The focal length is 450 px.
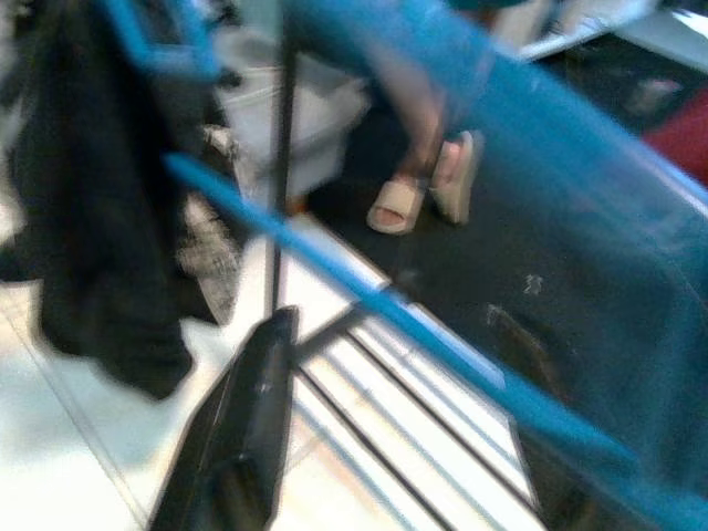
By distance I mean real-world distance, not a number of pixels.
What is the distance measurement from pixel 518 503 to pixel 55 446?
0.71 meters

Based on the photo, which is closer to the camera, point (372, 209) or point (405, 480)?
point (405, 480)

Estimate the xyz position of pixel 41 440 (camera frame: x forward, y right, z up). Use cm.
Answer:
(67.8, -47.7, -27.9)

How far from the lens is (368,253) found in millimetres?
1013

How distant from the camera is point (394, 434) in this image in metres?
0.73

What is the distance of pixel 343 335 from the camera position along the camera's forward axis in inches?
33.46

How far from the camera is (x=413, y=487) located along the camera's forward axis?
2.237ft

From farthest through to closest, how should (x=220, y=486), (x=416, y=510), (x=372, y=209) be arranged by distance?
(x=372, y=209) → (x=416, y=510) → (x=220, y=486)

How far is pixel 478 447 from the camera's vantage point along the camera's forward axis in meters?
0.73

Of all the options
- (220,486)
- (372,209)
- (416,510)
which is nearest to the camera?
(220,486)

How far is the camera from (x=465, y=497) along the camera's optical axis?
26.49 inches

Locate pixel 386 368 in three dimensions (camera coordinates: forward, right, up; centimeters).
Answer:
(81.0, 6.1, -20.0)

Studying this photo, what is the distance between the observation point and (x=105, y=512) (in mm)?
623

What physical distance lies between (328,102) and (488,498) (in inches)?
29.07

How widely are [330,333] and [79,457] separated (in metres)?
0.44

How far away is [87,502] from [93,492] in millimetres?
13

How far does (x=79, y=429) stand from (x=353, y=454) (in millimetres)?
435

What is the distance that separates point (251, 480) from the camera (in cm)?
7.1

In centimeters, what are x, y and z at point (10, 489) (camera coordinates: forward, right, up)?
(63.2, -48.7, -32.8)

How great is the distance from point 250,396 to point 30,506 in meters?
0.77

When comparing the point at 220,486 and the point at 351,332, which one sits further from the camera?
the point at 351,332

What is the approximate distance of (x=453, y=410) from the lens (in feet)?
2.52

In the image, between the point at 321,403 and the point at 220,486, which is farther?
the point at 321,403
